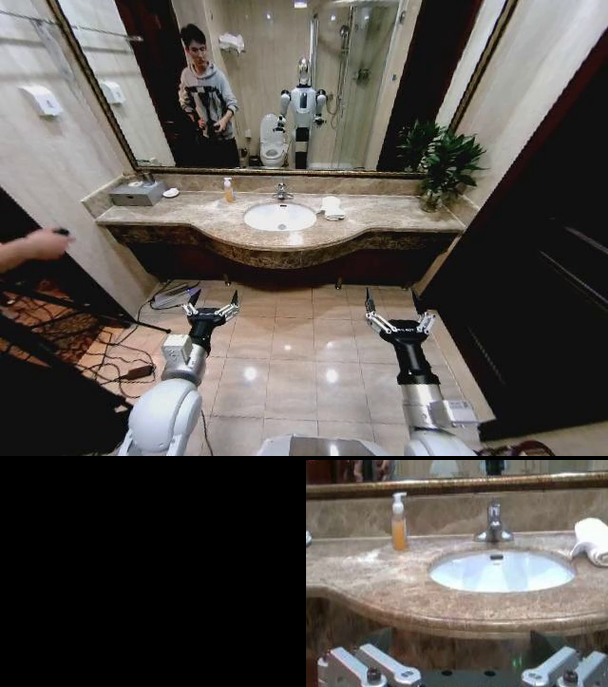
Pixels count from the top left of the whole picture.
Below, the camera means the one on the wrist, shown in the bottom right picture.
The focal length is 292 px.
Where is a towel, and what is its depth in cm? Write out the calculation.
Pixel: (602, 541)
Edge pixels: (599, 566), (607, 525)
Apparent size = √((607 - 599)² + (566 - 525)²) = 42 px
Actual size ≈ 10.8 cm
Distance = focal length · actual size / apparent size = 292 · 10.8 / 42 = 75.1 cm
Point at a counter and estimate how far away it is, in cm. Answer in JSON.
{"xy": [371, 576], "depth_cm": 78.6}
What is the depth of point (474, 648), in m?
0.601
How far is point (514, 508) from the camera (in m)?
1.010
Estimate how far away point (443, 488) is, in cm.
101.4
